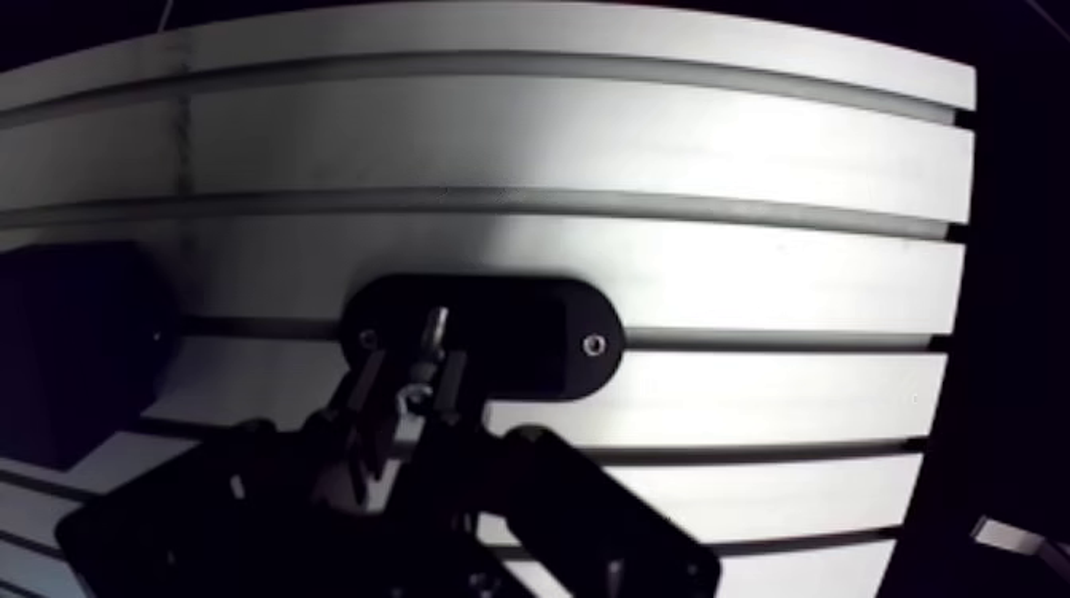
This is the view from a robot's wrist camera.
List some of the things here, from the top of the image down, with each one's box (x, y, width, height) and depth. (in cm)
- black box: [0, 242, 178, 227]; 18.8 cm
- black oval plate: [339, 275, 285, 126]; 21.2 cm

